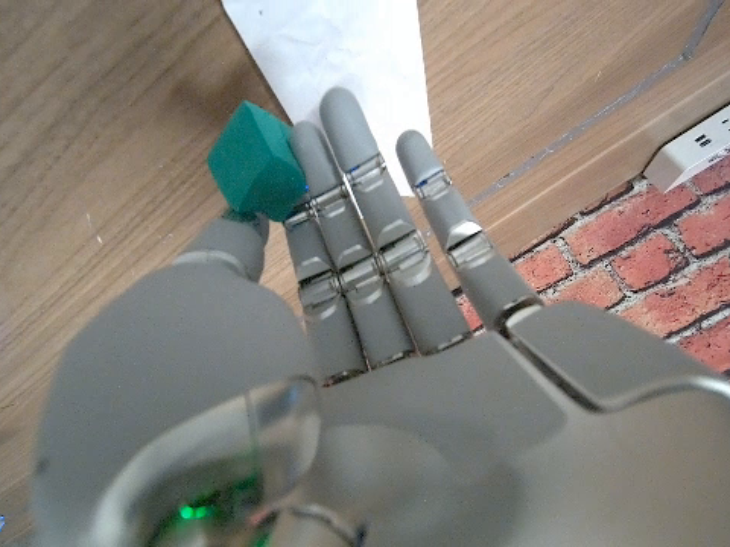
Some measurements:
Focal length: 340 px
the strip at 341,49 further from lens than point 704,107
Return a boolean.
False

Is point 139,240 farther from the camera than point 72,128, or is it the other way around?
point 139,240

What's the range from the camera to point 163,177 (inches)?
6.9

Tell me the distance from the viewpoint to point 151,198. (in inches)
7.2

